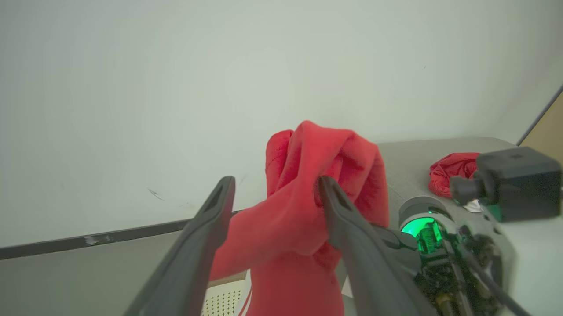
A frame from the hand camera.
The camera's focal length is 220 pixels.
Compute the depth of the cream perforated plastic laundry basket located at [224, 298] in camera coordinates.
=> 47.9cm
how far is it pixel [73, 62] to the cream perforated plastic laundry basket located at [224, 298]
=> 56.3cm
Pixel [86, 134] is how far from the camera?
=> 44.4cm
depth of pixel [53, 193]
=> 48.8cm
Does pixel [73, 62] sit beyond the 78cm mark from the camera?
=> No
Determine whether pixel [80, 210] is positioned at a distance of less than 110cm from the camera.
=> Yes
